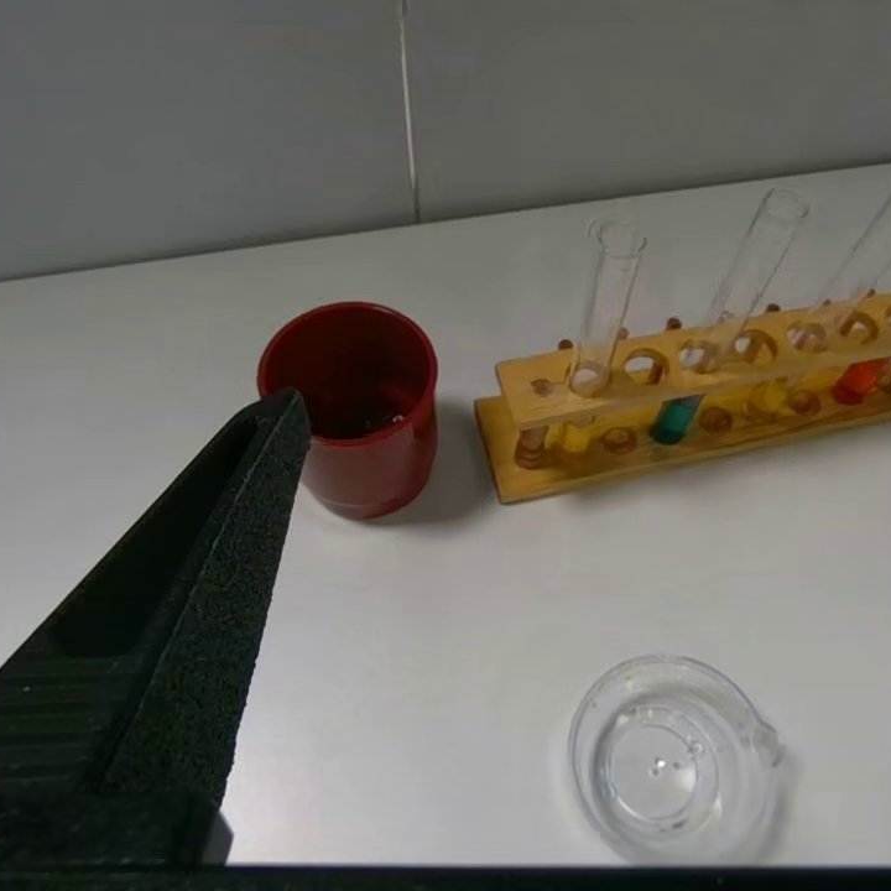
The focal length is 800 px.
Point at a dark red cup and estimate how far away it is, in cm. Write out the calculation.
Location: (352, 402)
Endpoints: (314, 308), (413, 500)
Size in the image = sqrt((413 - 314)^2 + (500 - 308)^2) = 216 px
Real size: about 11.0 cm
Distance from the camera = focal length * real size / size in the image = 800 * 11.0 / 216 = 40.7 cm
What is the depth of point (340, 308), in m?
0.389
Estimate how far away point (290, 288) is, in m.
0.507
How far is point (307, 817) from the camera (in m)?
0.357
